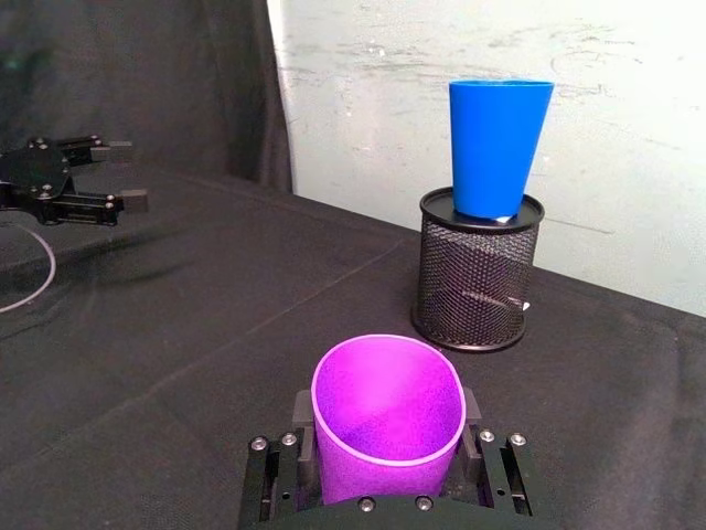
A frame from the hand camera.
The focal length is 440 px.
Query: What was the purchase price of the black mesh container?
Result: The photo cannot show that.
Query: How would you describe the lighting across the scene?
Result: The pale wall at the right is brightly lit, while the dark cloth at the upper left is in shadow.
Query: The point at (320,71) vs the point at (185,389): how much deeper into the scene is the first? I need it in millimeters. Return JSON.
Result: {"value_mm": 616}
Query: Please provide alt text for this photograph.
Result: A robotic gripper holds a purple cup over a black surface, near a blue cup resting on a black mesh container.
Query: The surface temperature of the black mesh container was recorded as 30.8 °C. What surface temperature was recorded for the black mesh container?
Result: 30.8 °C
